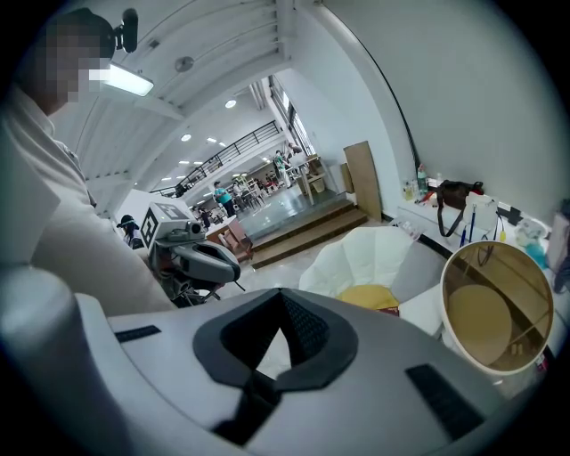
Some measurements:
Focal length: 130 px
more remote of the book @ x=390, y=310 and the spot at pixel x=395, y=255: spot at pixel x=395, y=255
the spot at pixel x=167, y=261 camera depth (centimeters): 16.8
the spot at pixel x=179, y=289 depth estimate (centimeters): 17.2
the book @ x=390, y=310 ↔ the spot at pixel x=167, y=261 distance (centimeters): 85.9
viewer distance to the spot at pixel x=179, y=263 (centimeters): 16.6
